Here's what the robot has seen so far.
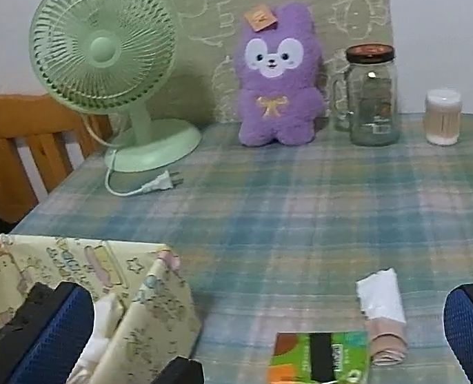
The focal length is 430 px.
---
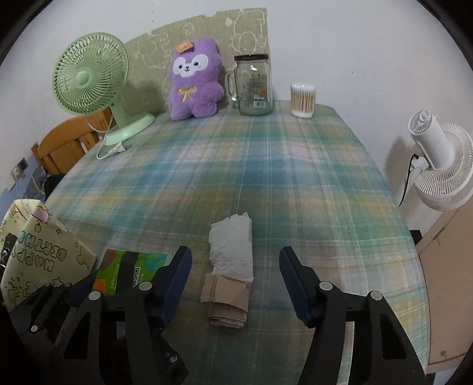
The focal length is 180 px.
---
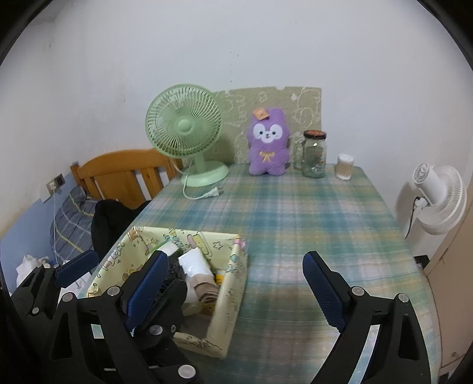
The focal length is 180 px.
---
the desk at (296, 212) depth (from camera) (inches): 16.3
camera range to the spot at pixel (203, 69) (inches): 19.9
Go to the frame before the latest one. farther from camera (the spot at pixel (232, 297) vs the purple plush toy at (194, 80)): purple plush toy at (194, 80)
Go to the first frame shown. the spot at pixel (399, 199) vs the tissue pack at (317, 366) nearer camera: tissue pack at (317, 366)
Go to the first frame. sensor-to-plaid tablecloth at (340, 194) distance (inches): 20.4
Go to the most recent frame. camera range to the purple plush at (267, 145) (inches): 21.0
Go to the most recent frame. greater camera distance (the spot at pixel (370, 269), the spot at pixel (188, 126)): spot at pixel (188, 126)
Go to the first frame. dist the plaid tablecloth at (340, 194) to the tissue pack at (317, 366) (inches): 10.7
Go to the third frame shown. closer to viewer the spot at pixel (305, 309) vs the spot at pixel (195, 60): spot at pixel (305, 309)
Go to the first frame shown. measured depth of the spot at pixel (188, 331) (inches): 13.4
